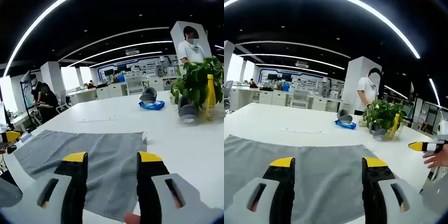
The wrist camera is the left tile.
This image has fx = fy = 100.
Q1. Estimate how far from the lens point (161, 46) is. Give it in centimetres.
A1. 458.1

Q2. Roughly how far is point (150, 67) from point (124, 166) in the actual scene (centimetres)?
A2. 673.8

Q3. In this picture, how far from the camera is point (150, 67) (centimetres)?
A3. 570.1

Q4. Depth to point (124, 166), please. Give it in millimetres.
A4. 251

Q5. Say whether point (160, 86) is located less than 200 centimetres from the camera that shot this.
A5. no

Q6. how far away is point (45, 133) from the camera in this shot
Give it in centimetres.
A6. 57.7

